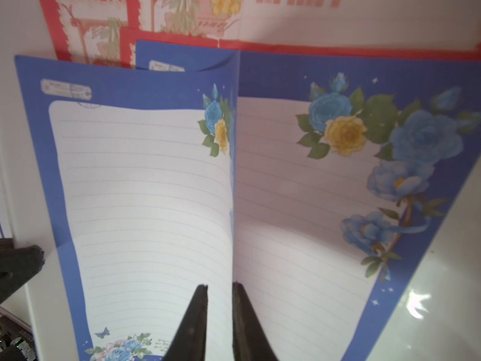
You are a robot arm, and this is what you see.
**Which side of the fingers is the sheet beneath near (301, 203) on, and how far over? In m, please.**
0.045 m right

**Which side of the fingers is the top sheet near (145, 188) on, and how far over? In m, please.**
0.055 m left

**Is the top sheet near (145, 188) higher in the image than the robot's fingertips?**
yes

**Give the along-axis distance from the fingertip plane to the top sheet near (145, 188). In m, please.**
about 0.063 m

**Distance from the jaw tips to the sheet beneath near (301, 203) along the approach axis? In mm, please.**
about 36 mm

